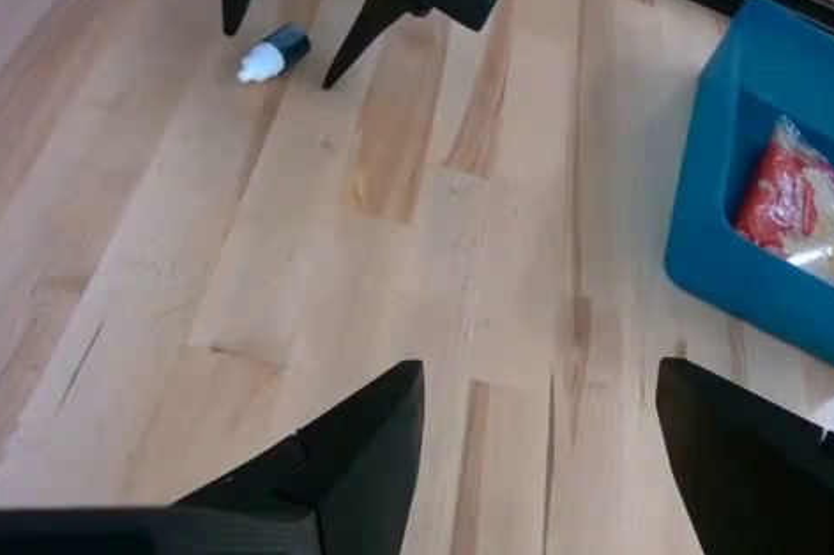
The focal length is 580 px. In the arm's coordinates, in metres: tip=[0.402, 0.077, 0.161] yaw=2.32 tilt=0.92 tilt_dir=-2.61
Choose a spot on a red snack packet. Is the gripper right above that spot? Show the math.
Red snack packet: at (804, 211)
Spot straight below the gripper: (415, 523)
Offset right in the image ~ 0.260 m
Offset up in the image ~ 0.219 m
Image right, in the arm's axes = (cos(yaw), sin(yaw)) = (cos(2.32), sin(2.32)) = (-0.681, 0.732)
Image up, in the arm's axes = (-sin(yaw), cos(yaw)) = (-0.732, -0.681)
Move = offset right * image right + offset up * image up = 0.260 * (-0.681, 0.732) + 0.219 * (-0.732, -0.681) = (-0.337, 0.041) m
New position = tip + move = (0.402, 0.077) + (-0.337, 0.041) = (0.065, 0.118) m
Distance to move = sqrt((-0.337)**2 + 0.041**2) = 0.339 m
Lined up (within 0.02 m)? 0.339 >= 0.02, so no
